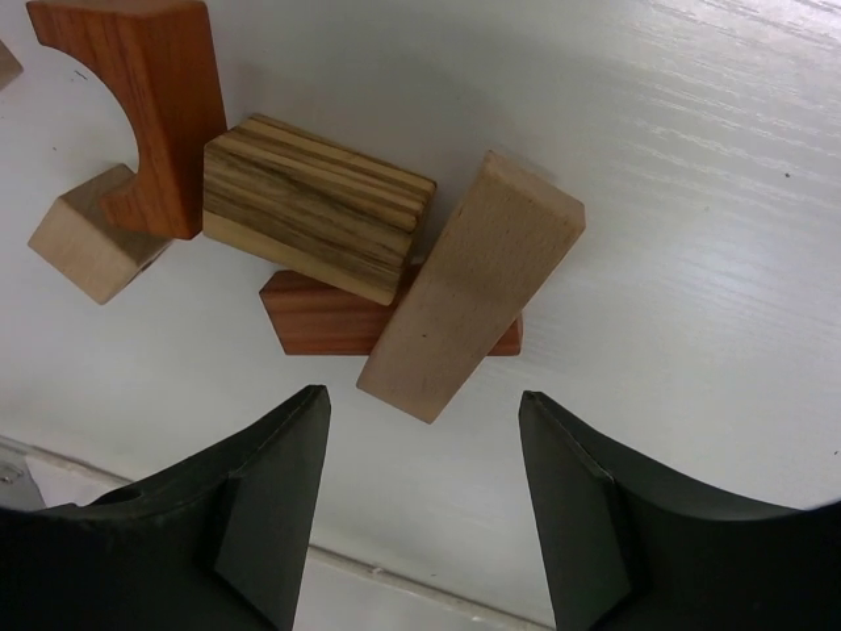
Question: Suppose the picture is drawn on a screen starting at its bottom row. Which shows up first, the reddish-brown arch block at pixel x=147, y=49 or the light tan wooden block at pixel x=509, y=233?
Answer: The light tan wooden block.

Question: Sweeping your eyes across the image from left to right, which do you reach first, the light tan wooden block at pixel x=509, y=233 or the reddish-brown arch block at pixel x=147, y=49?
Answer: The reddish-brown arch block.

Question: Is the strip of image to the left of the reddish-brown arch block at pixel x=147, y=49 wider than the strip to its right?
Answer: No.

